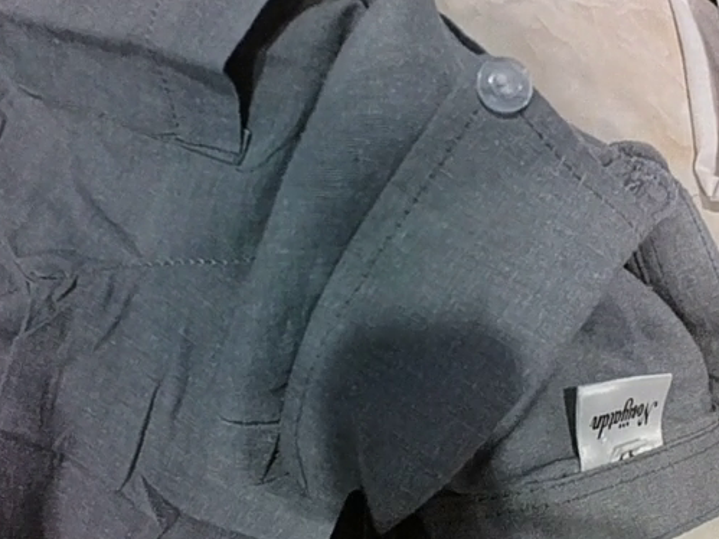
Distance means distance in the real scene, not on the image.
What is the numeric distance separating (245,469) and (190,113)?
0.103 m

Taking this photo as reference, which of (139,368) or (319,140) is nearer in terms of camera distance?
(319,140)

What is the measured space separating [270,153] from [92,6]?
7.5 cm

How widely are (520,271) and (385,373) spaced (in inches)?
1.29

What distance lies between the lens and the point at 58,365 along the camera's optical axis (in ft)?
0.414

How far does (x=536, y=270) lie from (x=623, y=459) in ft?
0.289

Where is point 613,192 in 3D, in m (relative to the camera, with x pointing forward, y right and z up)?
(0.082, 0.047, 0.014)

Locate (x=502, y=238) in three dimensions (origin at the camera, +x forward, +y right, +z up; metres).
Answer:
(0.085, 0.026, 0.005)

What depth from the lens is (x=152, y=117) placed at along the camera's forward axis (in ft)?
0.441

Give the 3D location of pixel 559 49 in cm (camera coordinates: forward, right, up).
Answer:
(19.1, 8.9, 9.7)

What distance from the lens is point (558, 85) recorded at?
0.188 metres

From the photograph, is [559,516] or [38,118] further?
[38,118]

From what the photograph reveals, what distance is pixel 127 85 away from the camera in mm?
131

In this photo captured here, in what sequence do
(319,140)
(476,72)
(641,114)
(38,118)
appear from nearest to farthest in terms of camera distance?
(476,72)
(319,140)
(38,118)
(641,114)

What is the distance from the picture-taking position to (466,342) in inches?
3.54

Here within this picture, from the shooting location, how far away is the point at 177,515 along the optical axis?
0.129 metres

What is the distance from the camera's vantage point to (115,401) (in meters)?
0.129

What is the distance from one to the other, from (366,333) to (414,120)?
0.144ft

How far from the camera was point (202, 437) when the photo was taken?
133 millimetres

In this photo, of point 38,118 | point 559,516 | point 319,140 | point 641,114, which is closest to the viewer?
point 319,140

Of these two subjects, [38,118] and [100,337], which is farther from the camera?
[38,118]

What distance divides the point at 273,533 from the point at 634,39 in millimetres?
254

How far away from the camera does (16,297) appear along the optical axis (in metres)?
0.132
